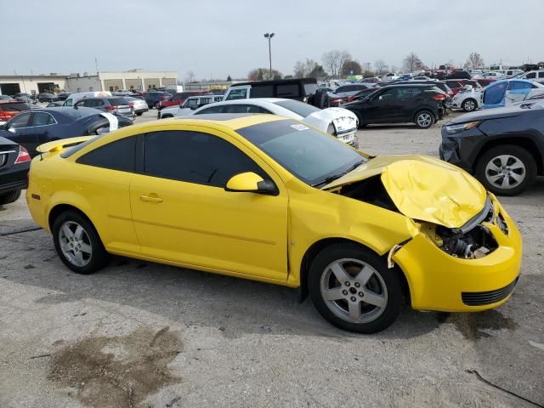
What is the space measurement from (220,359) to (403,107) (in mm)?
14574

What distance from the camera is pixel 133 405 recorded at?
269 centimetres

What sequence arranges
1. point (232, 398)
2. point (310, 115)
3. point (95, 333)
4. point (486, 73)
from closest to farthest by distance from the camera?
point (232, 398) < point (95, 333) < point (310, 115) < point (486, 73)

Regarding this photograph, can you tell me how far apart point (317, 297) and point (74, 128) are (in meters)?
9.18

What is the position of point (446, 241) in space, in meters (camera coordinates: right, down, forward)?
(1.19, 0.26, 3.09)

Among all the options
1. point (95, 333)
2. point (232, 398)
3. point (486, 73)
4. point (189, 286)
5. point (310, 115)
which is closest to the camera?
point (232, 398)

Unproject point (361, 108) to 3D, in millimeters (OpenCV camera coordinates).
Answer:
(3282, -3499, 16641)

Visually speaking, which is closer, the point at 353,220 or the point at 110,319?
the point at 353,220

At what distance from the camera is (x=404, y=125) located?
17547 mm

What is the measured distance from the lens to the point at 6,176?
7.00 m

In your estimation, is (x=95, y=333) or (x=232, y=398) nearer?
(x=232, y=398)

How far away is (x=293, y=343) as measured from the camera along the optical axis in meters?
3.19

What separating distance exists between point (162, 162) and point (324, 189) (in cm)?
148

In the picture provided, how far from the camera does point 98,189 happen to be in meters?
4.21

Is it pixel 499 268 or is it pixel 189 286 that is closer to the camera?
pixel 499 268

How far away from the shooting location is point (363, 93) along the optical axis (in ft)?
64.7

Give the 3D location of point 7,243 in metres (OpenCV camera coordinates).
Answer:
(-3.32, 0.50, 5.70)

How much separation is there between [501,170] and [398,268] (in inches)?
169

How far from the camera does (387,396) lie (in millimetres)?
2625

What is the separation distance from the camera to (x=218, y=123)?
385cm

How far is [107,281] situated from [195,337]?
150 cm

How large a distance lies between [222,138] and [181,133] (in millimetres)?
451

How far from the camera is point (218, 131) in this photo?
147 inches
